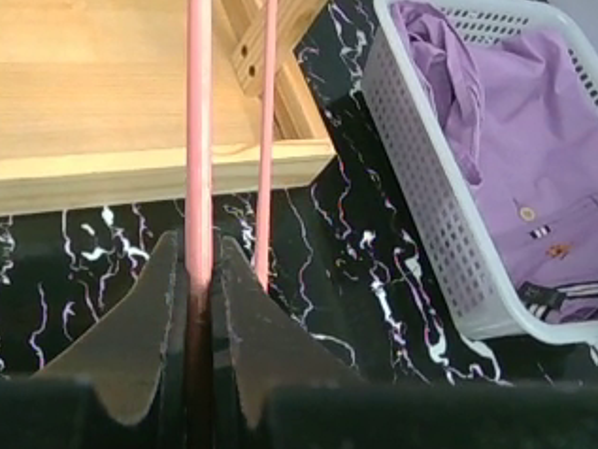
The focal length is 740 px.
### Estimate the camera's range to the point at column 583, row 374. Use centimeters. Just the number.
69.7

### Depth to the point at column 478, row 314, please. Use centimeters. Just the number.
60.6

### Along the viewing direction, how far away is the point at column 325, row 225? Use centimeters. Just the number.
64.3

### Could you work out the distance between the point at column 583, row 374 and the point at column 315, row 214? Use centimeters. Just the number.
28.1

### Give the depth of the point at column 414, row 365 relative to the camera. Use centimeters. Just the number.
61.6

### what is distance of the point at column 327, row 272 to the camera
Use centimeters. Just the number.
61.9

